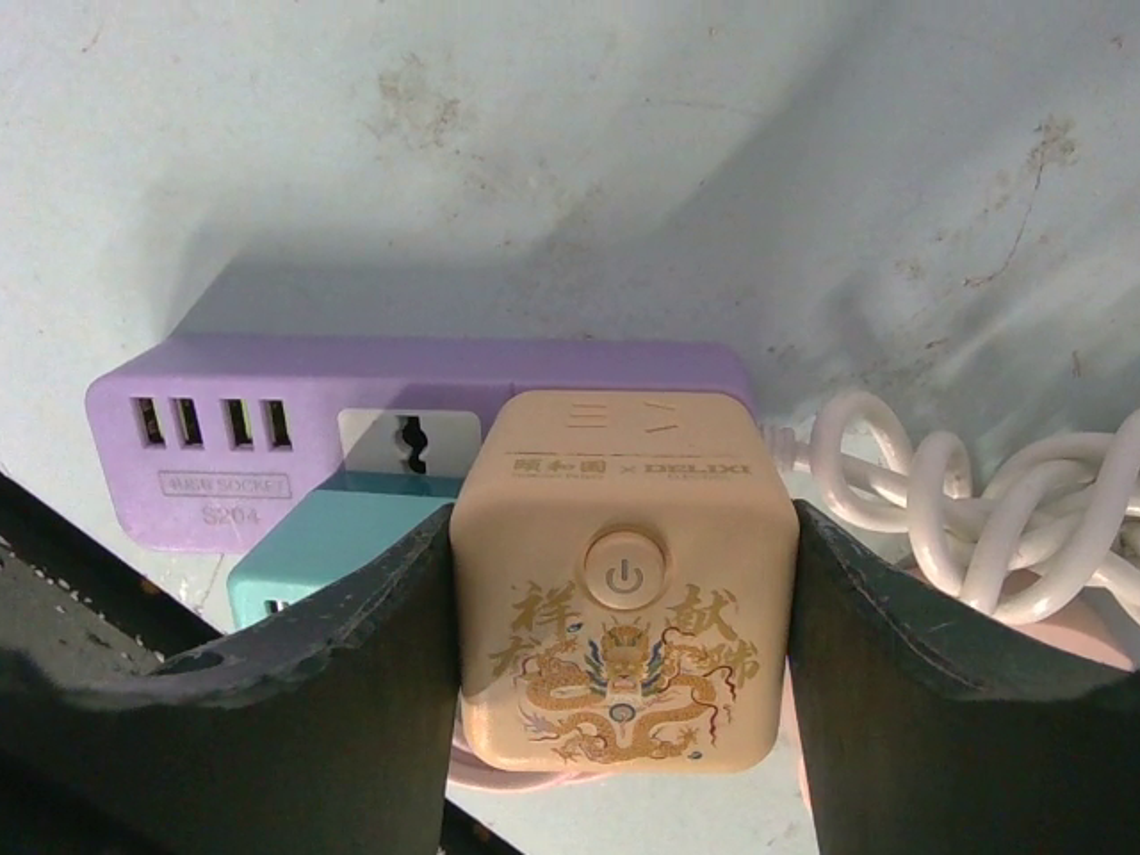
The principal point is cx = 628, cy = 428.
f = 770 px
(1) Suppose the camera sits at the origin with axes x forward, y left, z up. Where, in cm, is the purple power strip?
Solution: (18.6, 10.4, -1.5)
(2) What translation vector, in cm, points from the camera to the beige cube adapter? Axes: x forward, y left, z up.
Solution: (11.7, 0.1, -1.3)
